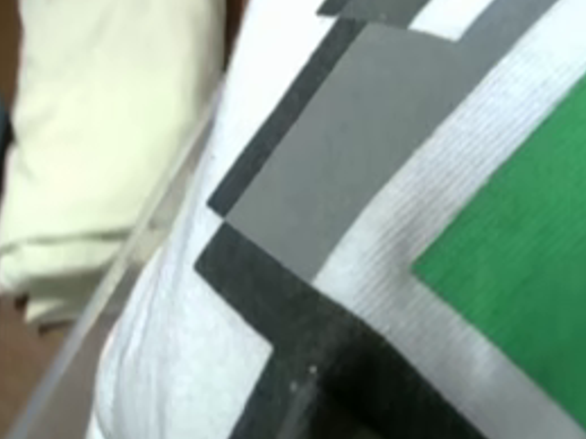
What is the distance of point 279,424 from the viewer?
0.063m

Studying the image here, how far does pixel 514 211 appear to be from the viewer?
6.5 centimetres

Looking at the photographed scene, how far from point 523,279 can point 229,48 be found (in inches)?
19.70

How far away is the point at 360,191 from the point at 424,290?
0.011 metres

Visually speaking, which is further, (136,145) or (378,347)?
(136,145)

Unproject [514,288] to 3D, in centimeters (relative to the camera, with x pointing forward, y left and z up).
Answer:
(6.5, -1.9, -0.6)

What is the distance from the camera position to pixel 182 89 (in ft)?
1.600

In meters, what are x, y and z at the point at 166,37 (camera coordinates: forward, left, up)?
(0.517, 0.090, 0.129)

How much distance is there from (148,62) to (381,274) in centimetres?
47.1

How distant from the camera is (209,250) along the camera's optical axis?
0.075 m

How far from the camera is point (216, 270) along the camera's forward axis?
7.3 cm

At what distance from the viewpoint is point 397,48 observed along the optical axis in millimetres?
75

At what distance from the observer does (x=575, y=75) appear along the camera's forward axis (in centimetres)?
6.6

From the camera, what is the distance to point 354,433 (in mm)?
64

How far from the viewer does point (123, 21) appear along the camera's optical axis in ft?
1.765

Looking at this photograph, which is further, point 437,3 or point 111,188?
point 111,188

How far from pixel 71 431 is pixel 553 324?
27.2 centimetres

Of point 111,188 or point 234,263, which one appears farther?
point 111,188

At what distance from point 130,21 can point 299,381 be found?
0.513 metres

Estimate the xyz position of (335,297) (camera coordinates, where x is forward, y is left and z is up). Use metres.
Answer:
(0.065, -0.004, -0.007)

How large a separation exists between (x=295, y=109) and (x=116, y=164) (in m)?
0.408
